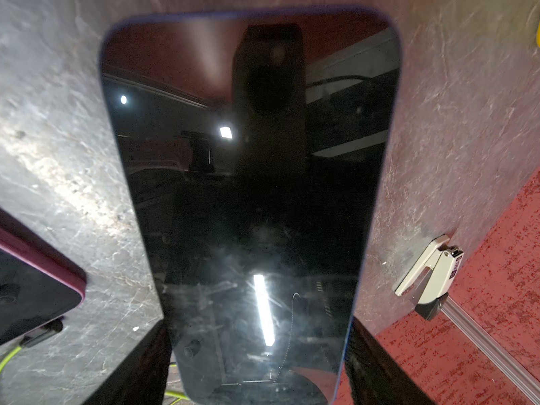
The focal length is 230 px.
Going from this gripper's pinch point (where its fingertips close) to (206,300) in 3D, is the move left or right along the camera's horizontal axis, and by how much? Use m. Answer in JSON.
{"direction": "left", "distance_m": 0.017}

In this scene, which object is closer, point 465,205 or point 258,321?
point 258,321

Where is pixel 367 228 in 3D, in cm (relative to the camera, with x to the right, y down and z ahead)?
(2.9, 0.7, 7.1)

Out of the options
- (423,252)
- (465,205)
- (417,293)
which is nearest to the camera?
(465,205)

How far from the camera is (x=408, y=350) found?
2.257 feet

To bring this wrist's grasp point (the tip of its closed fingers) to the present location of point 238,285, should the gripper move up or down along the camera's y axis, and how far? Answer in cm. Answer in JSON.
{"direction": "up", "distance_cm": 2.3}

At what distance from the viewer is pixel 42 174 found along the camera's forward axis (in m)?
0.081

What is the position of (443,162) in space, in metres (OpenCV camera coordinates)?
(0.161, -0.035, 0.224)

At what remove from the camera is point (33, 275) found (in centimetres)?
9.3

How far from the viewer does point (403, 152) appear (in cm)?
18.3

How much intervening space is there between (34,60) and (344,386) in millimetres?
778

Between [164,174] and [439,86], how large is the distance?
182mm

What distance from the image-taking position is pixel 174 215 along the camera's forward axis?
6.7cm

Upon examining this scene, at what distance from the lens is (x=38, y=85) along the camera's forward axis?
0.220 ft

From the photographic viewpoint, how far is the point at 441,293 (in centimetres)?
37.5

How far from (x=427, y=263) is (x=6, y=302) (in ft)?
1.541

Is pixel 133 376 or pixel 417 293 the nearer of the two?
pixel 133 376

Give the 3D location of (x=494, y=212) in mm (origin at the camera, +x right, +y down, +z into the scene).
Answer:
(384, 16, 416)

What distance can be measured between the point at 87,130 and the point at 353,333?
0.121 m

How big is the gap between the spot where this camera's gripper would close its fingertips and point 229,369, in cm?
2.2

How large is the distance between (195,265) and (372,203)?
2.29 inches

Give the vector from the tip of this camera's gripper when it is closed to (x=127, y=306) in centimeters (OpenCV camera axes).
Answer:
(-8.8, 1.4, 4.9)

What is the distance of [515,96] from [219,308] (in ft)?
0.948

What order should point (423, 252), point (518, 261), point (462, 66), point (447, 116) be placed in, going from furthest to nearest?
1. point (518, 261)
2. point (423, 252)
3. point (447, 116)
4. point (462, 66)

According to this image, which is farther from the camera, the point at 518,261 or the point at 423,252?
the point at 518,261

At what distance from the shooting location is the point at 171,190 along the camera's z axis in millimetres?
64

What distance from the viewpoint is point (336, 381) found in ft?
0.333
